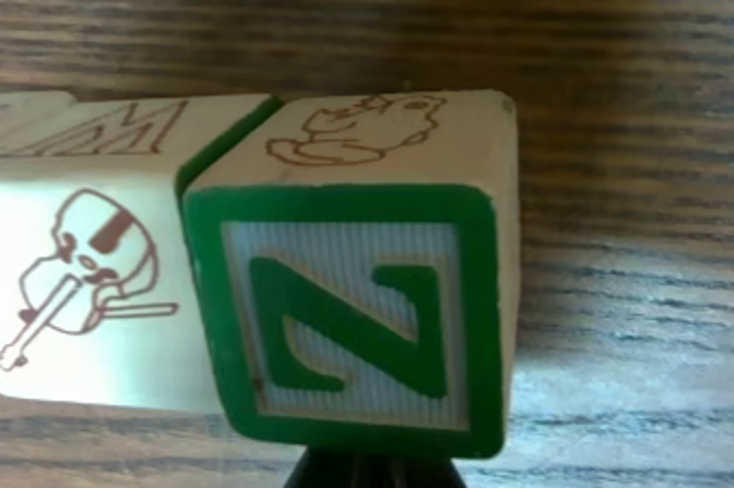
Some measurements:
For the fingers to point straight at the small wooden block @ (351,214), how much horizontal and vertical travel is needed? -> 0.2 cm left / 4.0 cm up
